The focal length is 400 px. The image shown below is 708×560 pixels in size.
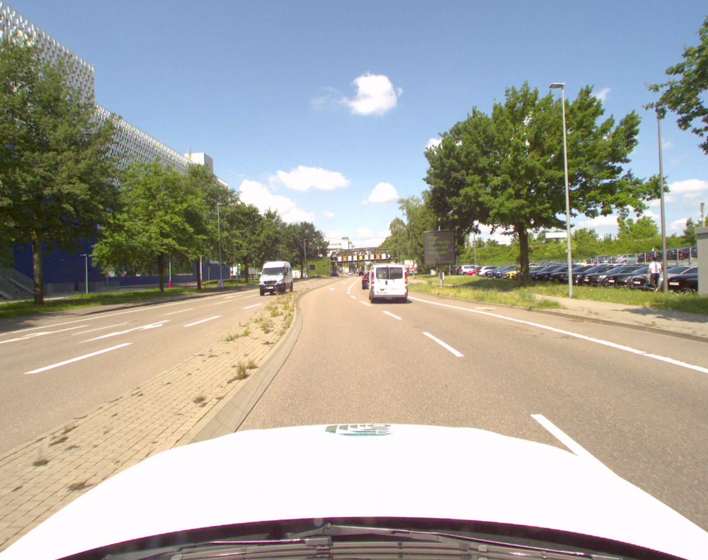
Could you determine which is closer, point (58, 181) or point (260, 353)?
point (260, 353)

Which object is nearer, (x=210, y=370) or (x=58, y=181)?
(x=210, y=370)

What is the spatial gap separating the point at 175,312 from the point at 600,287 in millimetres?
22612

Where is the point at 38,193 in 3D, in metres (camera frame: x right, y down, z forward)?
(-21.07, -5.71, 26.76)

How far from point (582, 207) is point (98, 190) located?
3140 cm

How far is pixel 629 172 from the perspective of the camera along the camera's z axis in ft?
88.2

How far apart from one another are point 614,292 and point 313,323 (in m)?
14.7

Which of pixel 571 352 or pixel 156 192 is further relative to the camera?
pixel 156 192

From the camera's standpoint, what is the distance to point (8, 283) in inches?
1471

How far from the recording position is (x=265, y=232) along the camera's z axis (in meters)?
67.0

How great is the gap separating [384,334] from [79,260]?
52717 mm

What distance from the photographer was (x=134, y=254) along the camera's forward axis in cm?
3743

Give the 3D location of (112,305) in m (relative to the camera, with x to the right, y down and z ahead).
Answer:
(-16.15, 1.69, 26.91)

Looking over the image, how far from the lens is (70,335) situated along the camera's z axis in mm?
13188

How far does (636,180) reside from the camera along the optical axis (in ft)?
77.0

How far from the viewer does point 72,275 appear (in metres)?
48.3

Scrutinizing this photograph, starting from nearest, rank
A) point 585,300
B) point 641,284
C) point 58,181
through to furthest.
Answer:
point 585,300 < point 641,284 < point 58,181

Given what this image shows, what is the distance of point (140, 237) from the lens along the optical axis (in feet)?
124

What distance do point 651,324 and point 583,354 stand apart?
4.63m

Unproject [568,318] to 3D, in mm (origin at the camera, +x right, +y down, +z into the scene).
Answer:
(6823, 1208, 12953)

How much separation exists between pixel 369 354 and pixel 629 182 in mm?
27311

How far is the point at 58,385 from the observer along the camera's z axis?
20.7 ft

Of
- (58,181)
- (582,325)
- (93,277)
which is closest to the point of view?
(582,325)
